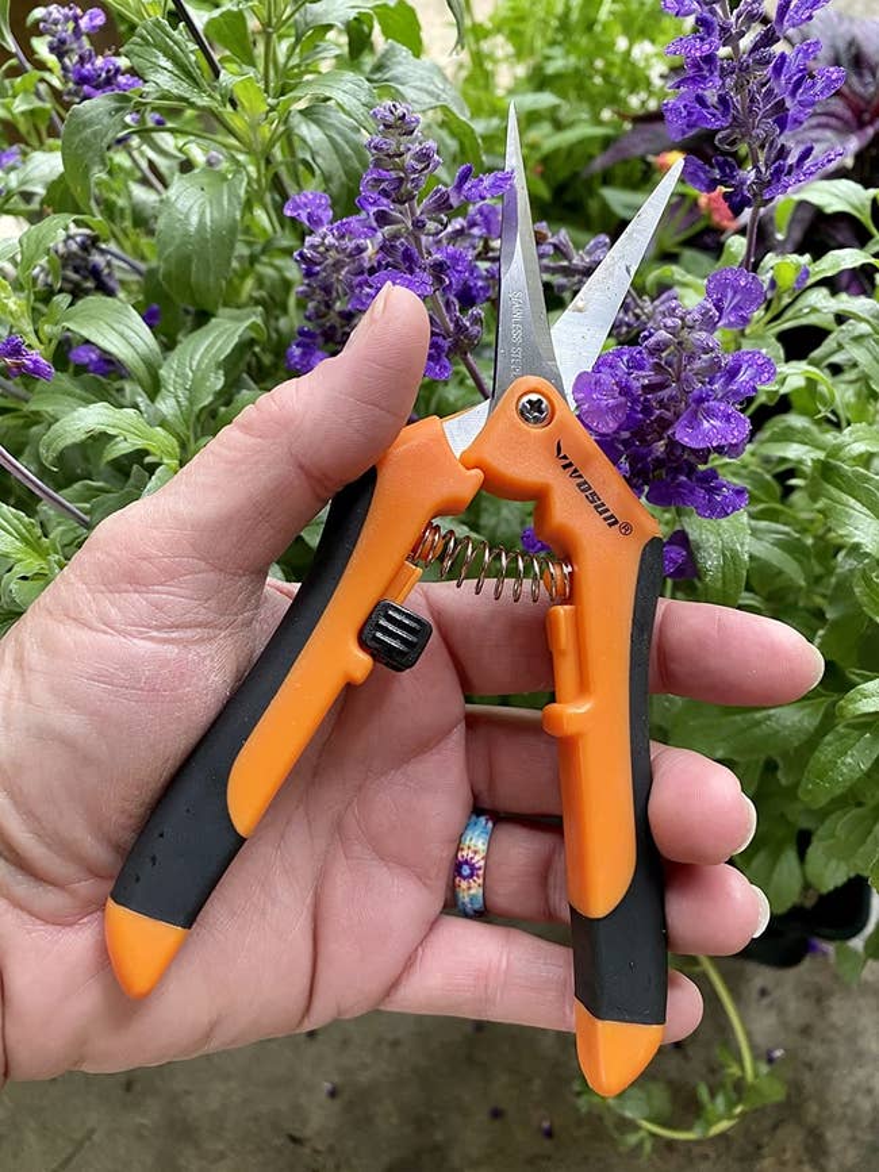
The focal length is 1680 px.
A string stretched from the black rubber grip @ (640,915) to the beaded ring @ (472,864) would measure 5.2 cm.
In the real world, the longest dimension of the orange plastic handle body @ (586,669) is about 11.3 cm.
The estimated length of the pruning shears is 15.7 cm.
